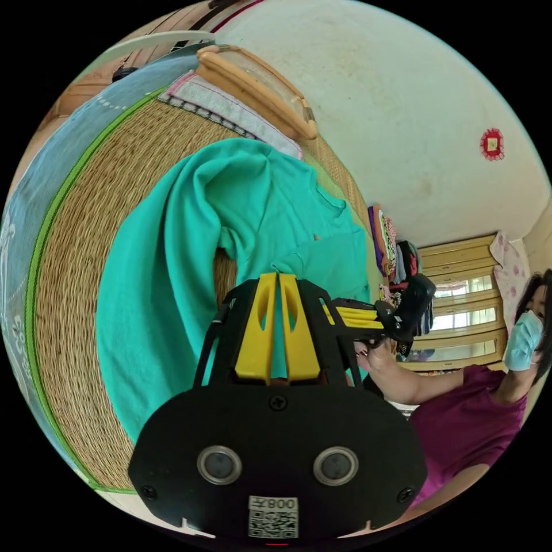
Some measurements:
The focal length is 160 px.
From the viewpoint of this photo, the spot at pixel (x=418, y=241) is 1813 mm away.
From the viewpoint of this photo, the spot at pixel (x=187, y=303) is 142 mm away.
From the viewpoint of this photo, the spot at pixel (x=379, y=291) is 1136 mm away.
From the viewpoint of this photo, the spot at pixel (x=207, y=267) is 167 mm away.
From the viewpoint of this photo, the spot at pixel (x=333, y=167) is 706 mm away.
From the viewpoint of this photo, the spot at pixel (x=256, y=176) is 252 mm away.
